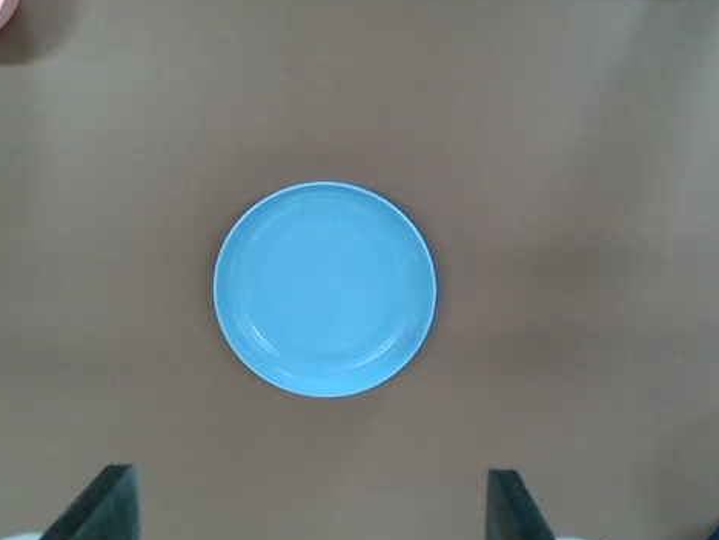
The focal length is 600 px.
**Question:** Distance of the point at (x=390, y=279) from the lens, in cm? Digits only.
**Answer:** 54.5

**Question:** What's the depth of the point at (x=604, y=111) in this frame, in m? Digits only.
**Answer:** 0.517

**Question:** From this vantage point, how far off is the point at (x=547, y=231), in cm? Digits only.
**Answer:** 54.1

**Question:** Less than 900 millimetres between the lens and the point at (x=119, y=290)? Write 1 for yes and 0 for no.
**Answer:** 1

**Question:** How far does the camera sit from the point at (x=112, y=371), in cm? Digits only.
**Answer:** 57.4

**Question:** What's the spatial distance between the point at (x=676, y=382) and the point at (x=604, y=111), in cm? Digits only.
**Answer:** 26.8

